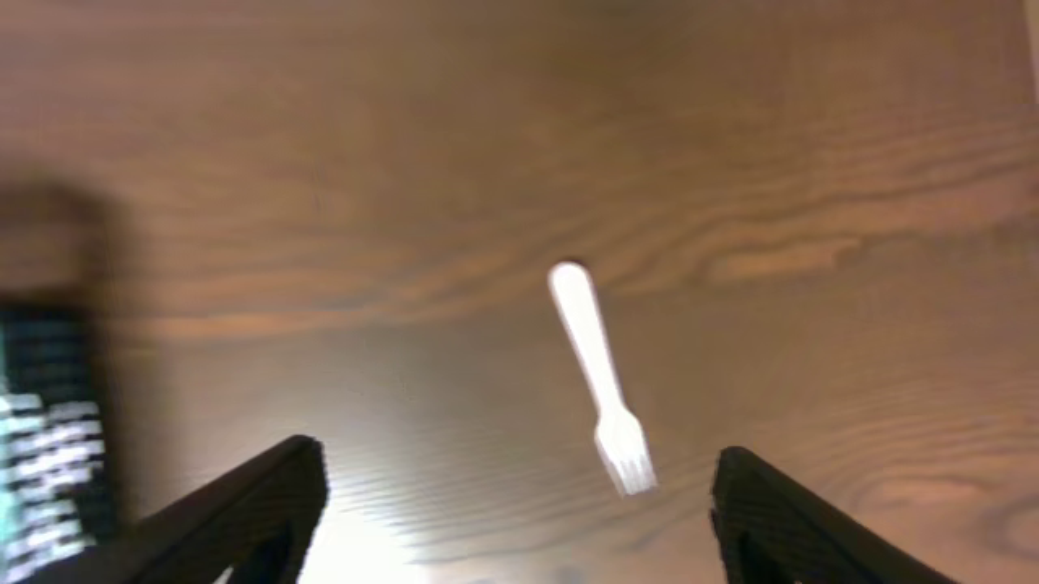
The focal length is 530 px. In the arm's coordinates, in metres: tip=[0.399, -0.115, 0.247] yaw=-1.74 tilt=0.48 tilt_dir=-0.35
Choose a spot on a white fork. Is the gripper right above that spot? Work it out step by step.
White fork: pixel (619, 430)
Going straight down, the gripper lands at: (480, 360)
Gap right in the image ≈ 0.095 m
Gap up in the image ≈ -0.049 m
Image right, in the arm's axes = (cos(yaw), sin(yaw)) = (cos(-1.74), sin(-1.74)) = (-0.168, -0.986)
Image up, in the arm's axes = (-sin(yaw), cos(yaw)) = (0.986, -0.168)
Move = gap right * image right + gap up * image up = 0.095 * (-0.168, -0.986) + (-0.049) * (0.986, -0.168) = (-0.064, -0.085) m
New position = tip + move = (0.399, -0.115) + (-0.064, -0.085) = (0.335, -0.200) m
Length of the move = sqrt((-0.064)^2 + (-0.085)^2) = 0.106 m
Lined up (within 0.02 m)? 0.106 >= 0.02, so no
